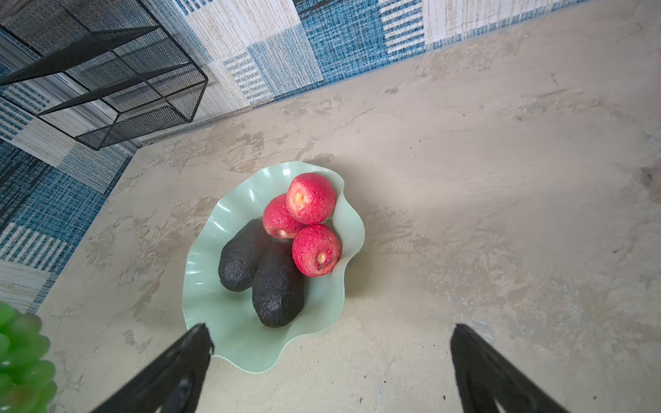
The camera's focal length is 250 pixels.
**Would the bowl located at (227, 327) be more than 190 mm from the camera in this shot? (Y/N)**
Y.

**What depth would a depth sensor at the camera report for the spot at pixel (102, 248) (mm)? Just the number.**
532

**Which sits in front relative to the camera, the spot at pixel (42, 368) or the spot at pixel (410, 69)?**
spot at pixel (42, 368)

**For this image, determine the depth of the spot at pixel (604, 332). I need it in mm. Just the number.**
194

**Which one is more distant from the lens: the spot at pixel (255, 327) or the spot at pixel (571, 4)?**
spot at pixel (571, 4)

**The spot at pixel (255, 202) is how far from the camera (mm)? Just the number.**
360

**Q: distance between the bowl located at (227, 327) and the spot at pixel (102, 248) (mm)? Just the number.**
457

**What's the as-the-crow-flies distance from the spot at pixel (604, 332) to the spot at pixel (255, 202) (mm)? Just the number.**
377

